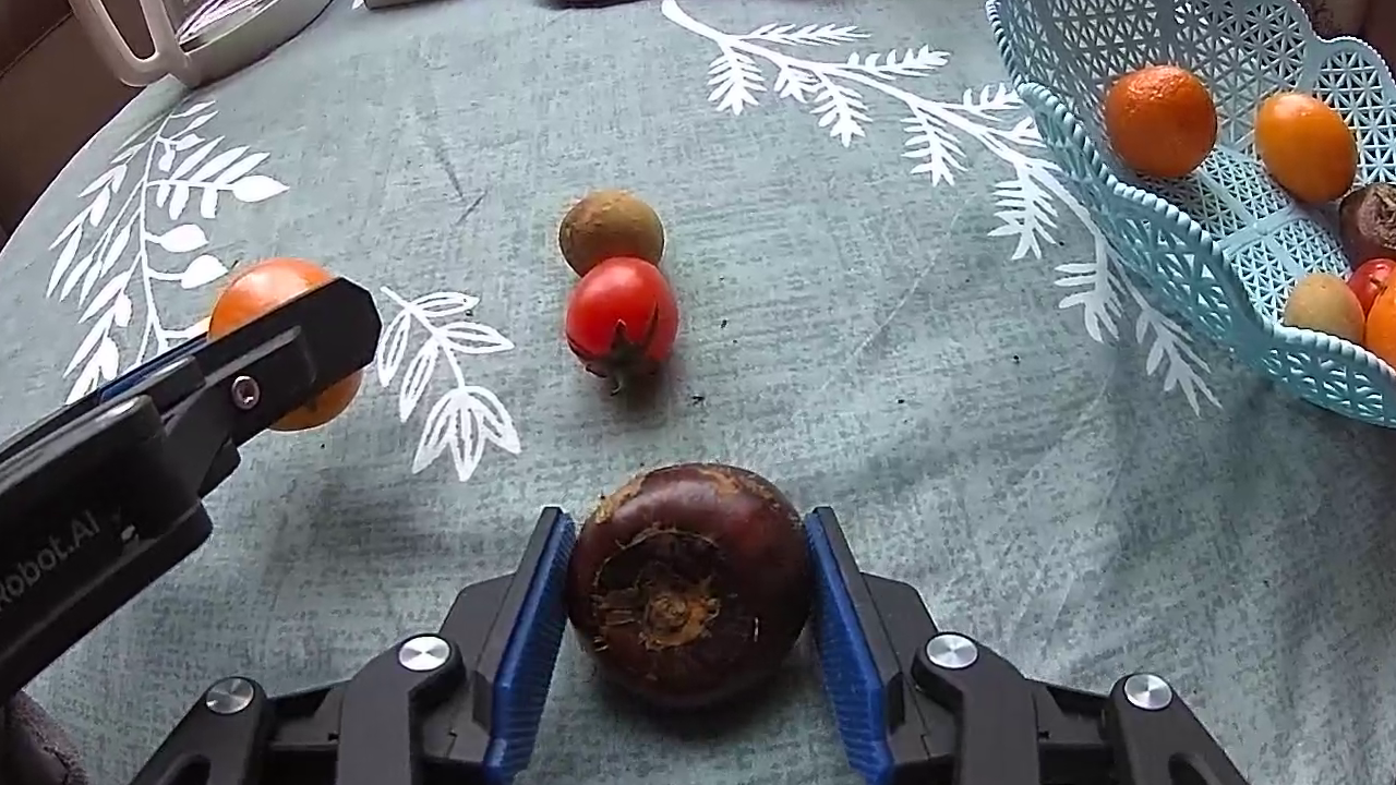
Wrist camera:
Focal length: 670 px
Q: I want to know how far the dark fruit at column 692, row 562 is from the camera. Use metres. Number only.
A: 0.101
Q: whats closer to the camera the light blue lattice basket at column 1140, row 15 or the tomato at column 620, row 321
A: tomato
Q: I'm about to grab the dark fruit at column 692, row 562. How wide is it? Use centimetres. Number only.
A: 4.0
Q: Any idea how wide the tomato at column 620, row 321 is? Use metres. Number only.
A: 0.026
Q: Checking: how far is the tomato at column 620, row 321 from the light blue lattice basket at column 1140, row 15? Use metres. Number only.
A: 0.232
